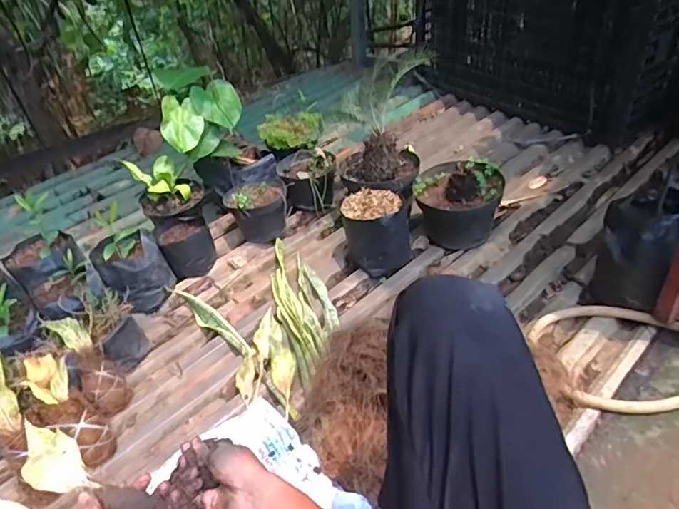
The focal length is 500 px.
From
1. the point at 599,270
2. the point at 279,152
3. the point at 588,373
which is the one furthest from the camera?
the point at 279,152

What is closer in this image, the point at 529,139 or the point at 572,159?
the point at 572,159

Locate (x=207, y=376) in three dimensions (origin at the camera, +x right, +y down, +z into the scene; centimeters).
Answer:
(-26.8, 24.9, 102.5)

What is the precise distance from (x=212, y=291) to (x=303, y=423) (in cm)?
47.6

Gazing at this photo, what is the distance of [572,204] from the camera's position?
131.3 cm

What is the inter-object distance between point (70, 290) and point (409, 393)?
879 mm

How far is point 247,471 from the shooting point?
1.764 feet

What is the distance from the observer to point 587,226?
1211 mm

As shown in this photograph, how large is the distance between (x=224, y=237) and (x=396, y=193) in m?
0.485

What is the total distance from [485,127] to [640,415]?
3.814ft

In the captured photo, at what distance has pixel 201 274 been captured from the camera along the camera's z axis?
1281 mm

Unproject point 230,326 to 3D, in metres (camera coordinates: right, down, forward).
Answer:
(-0.237, 0.156, 1.098)

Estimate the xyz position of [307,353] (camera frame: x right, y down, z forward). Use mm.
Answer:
(-63, 196, 995)

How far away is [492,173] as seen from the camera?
118.2cm

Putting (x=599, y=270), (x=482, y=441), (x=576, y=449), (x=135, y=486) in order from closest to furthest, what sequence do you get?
(x=482, y=441) → (x=135, y=486) → (x=576, y=449) → (x=599, y=270)

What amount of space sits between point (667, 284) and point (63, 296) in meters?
1.207

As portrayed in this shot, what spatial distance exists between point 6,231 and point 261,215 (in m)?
0.851

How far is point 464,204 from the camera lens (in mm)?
1161

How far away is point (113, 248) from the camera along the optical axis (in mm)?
1155

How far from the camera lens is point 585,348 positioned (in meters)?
0.944

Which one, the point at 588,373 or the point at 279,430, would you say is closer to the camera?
the point at 279,430

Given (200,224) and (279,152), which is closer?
(200,224)

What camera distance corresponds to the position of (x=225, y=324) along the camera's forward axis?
1.100 m
